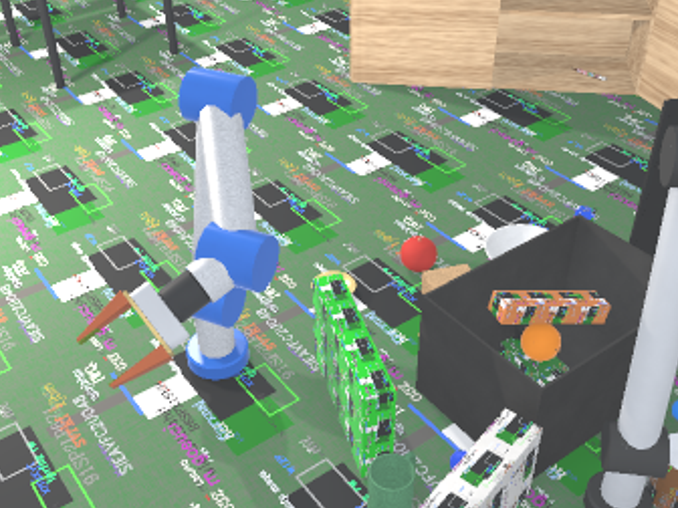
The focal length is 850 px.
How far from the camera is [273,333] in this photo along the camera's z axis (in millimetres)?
1641

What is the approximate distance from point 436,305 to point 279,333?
0.390 m

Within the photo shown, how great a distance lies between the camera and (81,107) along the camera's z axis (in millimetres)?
2377

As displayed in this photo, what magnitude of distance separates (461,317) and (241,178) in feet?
1.567

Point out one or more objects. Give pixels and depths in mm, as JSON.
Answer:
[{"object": "box", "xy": [547, 307], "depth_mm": 1402}, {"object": "mug", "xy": [384, 502], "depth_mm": 1261}]

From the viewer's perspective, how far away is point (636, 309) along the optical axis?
5.042 feet

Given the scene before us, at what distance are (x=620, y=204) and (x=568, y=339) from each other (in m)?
0.499

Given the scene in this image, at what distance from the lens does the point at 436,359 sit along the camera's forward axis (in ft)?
4.691

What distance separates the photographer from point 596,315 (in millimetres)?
1448

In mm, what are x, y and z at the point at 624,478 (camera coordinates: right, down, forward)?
(413, 325, 1246)

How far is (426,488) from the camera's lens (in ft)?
4.454

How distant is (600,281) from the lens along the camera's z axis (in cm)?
158.3

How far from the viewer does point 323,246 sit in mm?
1857

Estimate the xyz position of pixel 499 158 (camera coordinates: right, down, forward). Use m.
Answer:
(0.403, -0.241, 2.140)
